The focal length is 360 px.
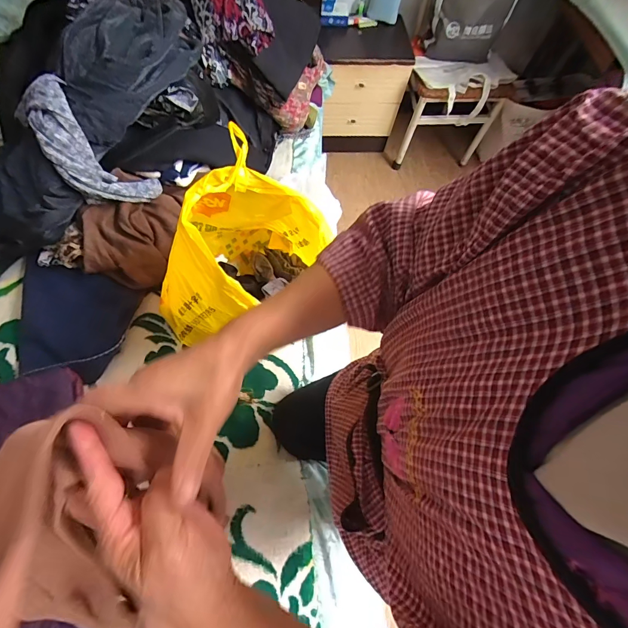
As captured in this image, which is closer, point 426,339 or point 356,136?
point 426,339

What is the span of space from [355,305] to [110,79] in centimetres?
70.5

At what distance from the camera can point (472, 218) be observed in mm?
274

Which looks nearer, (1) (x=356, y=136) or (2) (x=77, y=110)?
(2) (x=77, y=110)

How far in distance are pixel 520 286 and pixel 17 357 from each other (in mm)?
983

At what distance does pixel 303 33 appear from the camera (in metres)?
1.104

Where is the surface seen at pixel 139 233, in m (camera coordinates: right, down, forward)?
(-0.401, -0.184, 0.789)

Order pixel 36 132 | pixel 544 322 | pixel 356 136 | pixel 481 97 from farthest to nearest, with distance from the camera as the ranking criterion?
pixel 356 136, pixel 481 97, pixel 36 132, pixel 544 322

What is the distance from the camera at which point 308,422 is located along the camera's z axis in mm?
757

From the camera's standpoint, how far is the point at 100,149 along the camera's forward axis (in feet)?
2.372

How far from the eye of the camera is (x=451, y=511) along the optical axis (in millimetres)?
232

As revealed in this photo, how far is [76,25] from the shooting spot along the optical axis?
698 millimetres

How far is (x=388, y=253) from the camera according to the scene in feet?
1.139

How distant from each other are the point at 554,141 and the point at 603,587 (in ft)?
0.727

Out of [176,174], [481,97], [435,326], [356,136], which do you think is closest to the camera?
[435,326]

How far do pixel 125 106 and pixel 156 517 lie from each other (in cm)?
76.0

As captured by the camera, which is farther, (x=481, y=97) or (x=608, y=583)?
(x=481, y=97)

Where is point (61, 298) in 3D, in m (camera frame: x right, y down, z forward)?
(-0.565, -0.035, 0.765)

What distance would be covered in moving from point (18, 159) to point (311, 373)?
767 millimetres

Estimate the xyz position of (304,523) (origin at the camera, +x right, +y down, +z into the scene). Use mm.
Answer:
(-22, 419, 733)

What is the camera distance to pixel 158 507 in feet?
0.756

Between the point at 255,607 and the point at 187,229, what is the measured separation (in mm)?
483

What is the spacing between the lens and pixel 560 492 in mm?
171
